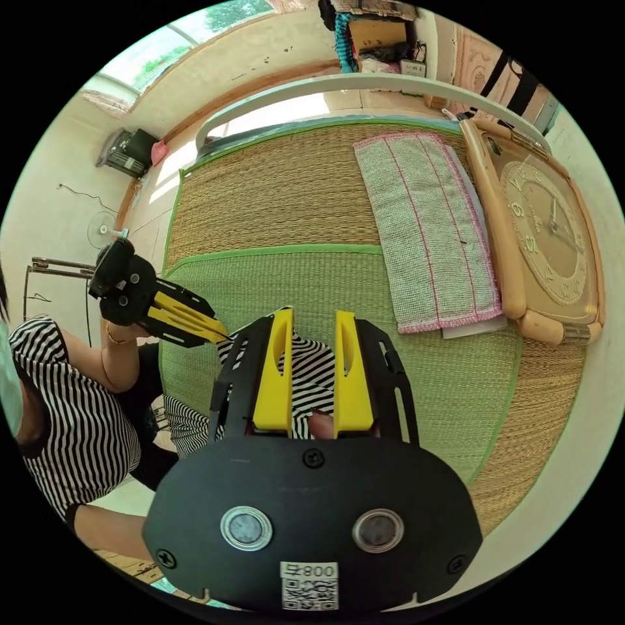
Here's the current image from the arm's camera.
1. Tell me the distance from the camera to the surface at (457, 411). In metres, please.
Approximately 0.252 m.
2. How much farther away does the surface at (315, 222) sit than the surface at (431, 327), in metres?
Approximately 0.073 m.
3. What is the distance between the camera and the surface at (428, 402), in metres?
Approximately 0.272 m.
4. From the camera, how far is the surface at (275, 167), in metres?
Approximately 0.343 m.
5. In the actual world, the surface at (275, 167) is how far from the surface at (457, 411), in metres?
Approximately 0.654 m.
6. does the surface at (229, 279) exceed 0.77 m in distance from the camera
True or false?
False.
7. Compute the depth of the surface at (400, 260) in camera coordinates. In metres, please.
Approximately 0.275 m.
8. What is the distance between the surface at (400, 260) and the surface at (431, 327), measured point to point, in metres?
Approximately 0.121 m.
